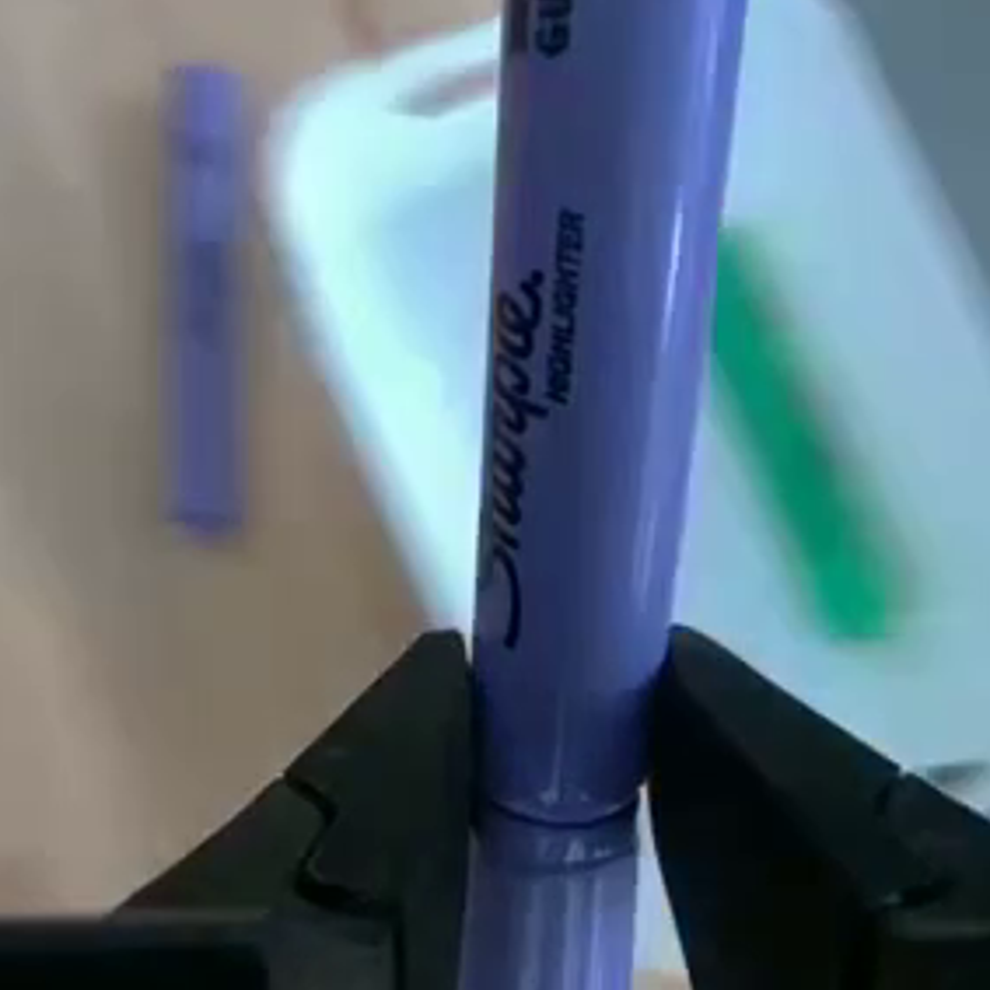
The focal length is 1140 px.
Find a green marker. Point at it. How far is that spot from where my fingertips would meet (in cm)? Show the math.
Where the fingertips would meet: pixel (567, 674), depth ≈ 10.9 cm
Green marker: pixel (792, 442), depth ≈ 30.7 cm
Ahead = object depth - fingertip depth = 30.7 - 10.9 = 19.8 cm
Right of the fingertips ≈ 8.0 cm
Down from the fingertips ≈ -2.9 cm
Distance = √(ahead² + right² + down²) = √(19.8² + 8.0² + (-2.9)²) = 21.6 cm
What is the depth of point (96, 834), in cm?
26.9
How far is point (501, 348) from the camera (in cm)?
8.7
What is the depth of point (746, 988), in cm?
7.7
